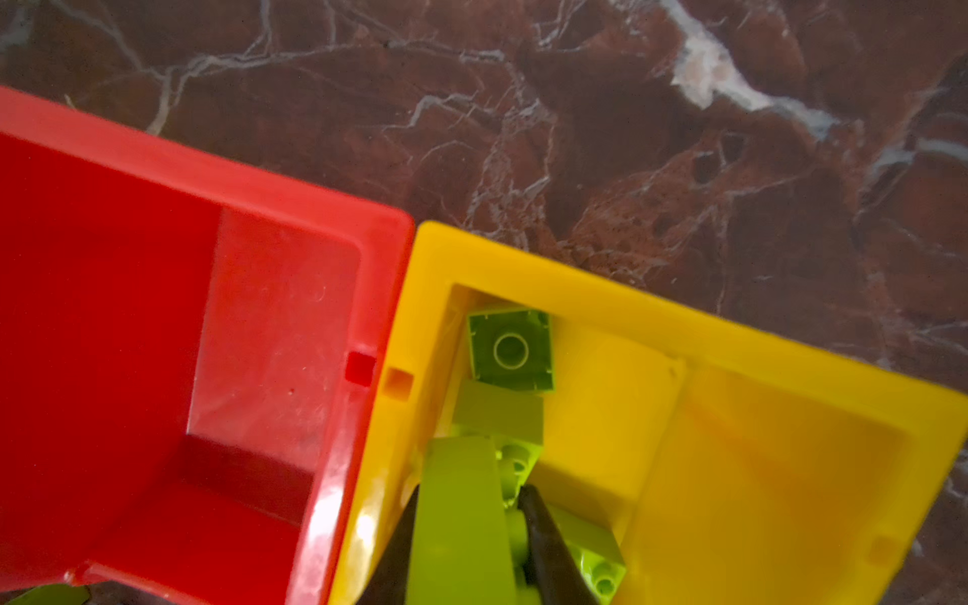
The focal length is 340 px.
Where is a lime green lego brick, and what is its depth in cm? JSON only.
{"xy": [462, 568], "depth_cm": 6.2}
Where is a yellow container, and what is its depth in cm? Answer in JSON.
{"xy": [758, 459], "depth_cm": 10.2}
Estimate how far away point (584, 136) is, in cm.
14.1
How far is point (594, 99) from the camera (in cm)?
13.9
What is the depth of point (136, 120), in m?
0.159
